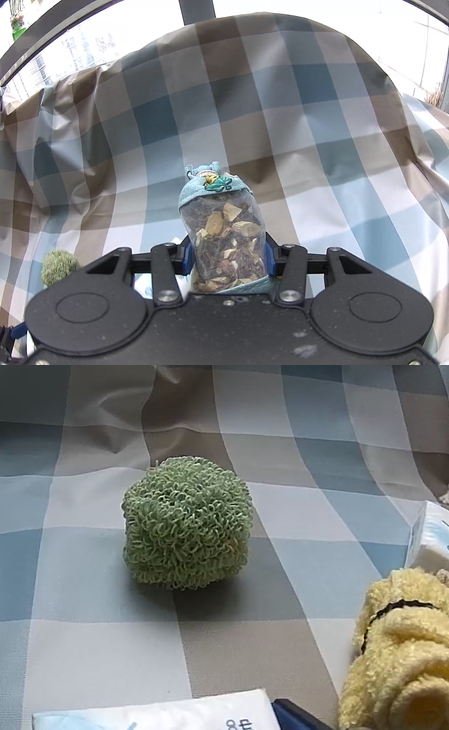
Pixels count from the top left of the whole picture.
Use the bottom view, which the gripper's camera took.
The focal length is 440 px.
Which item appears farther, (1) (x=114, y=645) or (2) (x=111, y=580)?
(2) (x=111, y=580)

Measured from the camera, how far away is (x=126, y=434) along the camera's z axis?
1.034 ft

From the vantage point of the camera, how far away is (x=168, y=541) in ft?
0.596

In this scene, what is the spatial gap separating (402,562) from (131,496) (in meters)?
0.177

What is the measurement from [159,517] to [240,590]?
0.059m

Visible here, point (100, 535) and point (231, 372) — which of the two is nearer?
point (100, 535)

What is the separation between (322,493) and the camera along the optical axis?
318mm

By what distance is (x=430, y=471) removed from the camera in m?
0.393

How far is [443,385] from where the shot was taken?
412 mm

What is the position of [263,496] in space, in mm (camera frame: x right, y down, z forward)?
(26, -34, 294)

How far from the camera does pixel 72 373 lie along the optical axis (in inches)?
11.81

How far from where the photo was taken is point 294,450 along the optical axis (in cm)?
35.5

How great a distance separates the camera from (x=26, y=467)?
268 mm

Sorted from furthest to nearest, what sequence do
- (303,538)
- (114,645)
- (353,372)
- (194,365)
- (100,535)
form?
(353,372), (194,365), (303,538), (100,535), (114,645)

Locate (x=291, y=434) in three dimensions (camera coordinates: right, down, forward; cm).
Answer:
(5.9, -9.5, 36.5)

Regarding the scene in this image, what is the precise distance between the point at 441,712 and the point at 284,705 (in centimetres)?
5.2

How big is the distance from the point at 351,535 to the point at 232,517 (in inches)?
4.67

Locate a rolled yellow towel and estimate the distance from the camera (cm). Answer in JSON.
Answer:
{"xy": [417, 664], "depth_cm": 12.2}
